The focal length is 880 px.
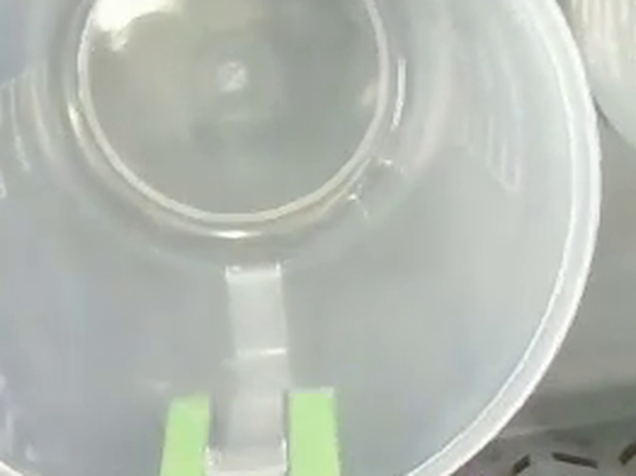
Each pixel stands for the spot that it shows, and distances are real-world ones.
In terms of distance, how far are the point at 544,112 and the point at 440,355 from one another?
4.0 cm

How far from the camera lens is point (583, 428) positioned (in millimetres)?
244

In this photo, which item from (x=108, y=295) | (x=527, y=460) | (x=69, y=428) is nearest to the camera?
(x=69, y=428)

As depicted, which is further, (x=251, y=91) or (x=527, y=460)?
(x=527, y=460)

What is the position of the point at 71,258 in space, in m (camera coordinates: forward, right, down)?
(0.161, -0.046, 0.004)

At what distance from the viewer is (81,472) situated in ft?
0.384

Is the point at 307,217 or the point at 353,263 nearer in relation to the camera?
the point at 353,263

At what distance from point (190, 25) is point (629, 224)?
0.125 metres

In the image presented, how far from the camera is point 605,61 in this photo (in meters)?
0.182

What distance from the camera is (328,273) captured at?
18.2cm

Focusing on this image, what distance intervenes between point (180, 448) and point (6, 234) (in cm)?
4.7

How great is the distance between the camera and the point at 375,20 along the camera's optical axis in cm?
18.7

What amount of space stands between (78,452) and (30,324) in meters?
0.026

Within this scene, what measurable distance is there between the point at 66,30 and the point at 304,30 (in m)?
0.051

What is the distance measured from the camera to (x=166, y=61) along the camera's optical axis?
189 mm

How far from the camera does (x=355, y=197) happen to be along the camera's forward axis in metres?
0.197

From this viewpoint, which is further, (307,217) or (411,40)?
(307,217)

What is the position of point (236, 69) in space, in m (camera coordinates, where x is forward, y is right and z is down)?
(0.191, -0.017, -0.037)

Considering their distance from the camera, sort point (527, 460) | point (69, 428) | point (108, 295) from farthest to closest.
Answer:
point (527, 460) → point (108, 295) → point (69, 428)

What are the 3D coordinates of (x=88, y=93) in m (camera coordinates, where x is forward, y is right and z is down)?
(0.187, -0.050, -0.032)

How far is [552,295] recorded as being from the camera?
4.26 inches

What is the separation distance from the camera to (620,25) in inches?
6.57

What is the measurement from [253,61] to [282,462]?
0.317ft
